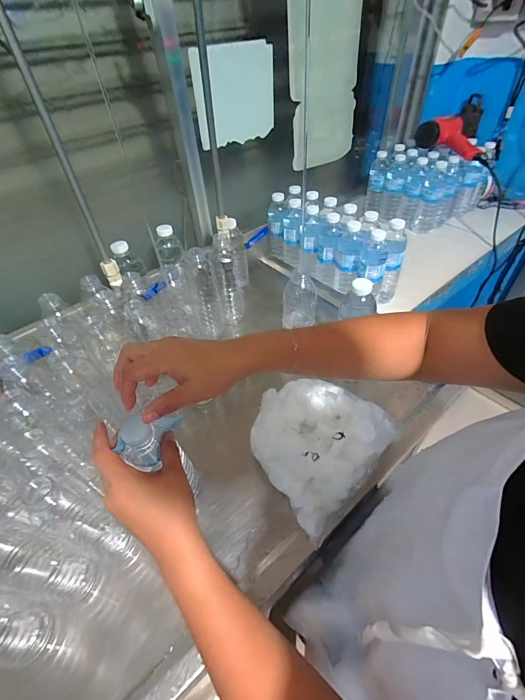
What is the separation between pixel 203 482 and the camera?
19.70 inches

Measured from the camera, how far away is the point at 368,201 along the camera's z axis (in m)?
1.076

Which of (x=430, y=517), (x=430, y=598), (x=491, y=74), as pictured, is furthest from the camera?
(x=491, y=74)

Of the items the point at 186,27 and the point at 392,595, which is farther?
the point at 186,27

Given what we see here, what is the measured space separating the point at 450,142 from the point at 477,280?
0.411m

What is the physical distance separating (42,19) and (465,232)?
1173mm

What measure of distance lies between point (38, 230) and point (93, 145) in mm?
251

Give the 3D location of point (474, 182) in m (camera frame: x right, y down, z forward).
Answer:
(0.665, -0.525, 1.020)

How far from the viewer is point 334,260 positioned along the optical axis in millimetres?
779

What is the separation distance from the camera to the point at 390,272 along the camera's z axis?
0.749 m

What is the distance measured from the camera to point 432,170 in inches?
36.89

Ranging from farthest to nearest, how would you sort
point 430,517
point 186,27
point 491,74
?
1. point 491,74
2. point 186,27
3. point 430,517

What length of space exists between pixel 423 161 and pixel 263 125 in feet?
1.589

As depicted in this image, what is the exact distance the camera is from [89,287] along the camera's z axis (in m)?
0.549

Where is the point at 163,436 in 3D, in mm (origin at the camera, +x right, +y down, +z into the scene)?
(-112, 98, 366)

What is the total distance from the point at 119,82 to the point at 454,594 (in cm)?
102.6

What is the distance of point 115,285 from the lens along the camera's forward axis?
0.608m

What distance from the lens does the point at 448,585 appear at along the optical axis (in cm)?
20.0

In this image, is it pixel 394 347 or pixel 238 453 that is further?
pixel 238 453

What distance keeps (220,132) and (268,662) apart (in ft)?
3.339

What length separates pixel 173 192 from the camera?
35.43 inches

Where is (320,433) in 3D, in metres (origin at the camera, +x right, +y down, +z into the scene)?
(0.089, 0.128, 0.496)

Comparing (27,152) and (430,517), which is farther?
(27,152)
